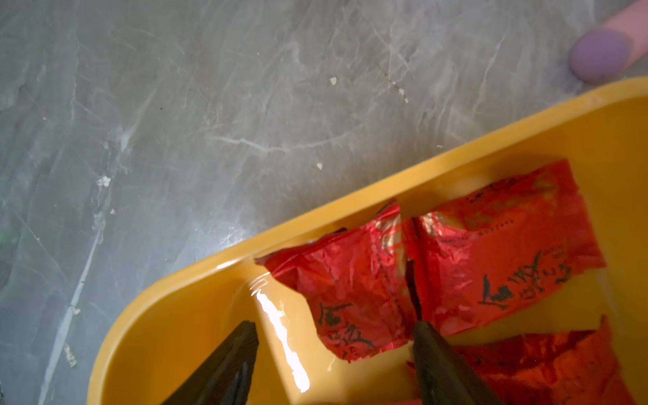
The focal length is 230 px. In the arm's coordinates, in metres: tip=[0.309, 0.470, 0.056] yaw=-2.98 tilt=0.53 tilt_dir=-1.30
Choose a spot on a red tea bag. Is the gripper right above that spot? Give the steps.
Red tea bag: at (538, 369)
Spot straight below the gripper: (330, 333)
Offset right in the image ≈ 0.092 m
Offset up in the image ≈ -0.017 m
Image right, in the arm's axes = (cos(yaw), sin(yaw)) = (cos(-2.98), sin(-2.98)) = (-0.987, -0.161)
Image up, in the arm's axes = (-sin(yaw), cos(yaw)) = (0.161, -0.987)
Move = offset right × image right + offset up × image up = 0.092 × (-0.987, -0.161) + (-0.017) × (0.161, -0.987) = (-0.094, 0.002) m
Goal = tip + move = (0.309, 0.470) + (-0.094, 0.002) = (0.215, 0.472) m
Length of the move = √((-0.094)² + 0.002²) = 0.094 m
Lined up (within 0.02 m)? 0.094 ≥ 0.02, so no
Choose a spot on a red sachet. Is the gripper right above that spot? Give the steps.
Red sachet: at (345, 270)
Spot straight below the gripper: (330, 333)
Offset right in the image ≈ 0.006 m
Offset up in the image ≈ 0.027 m
Image right, in the arm's axes = (cos(yaw), sin(yaw)) = (cos(-2.98), sin(-2.98)) = (-0.987, -0.161)
Image up, in the arm's axes = (-sin(yaw), cos(yaw)) = (0.161, -0.987)
Move = offset right × image right + offset up × image up = 0.006 × (-0.987, -0.161) + 0.027 × (0.161, -0.987) = (-0.002, -0.028) m
Goal = tip + move = (0.309, 0.470) + (-0.002, -0.028) = (0.307, 0.442) m
Length of the move = √((-0.002)² + (-0.028)²) = 0.028 m
Lined up (within 0.02 m)? 0.028 ≥ 0.02, so no
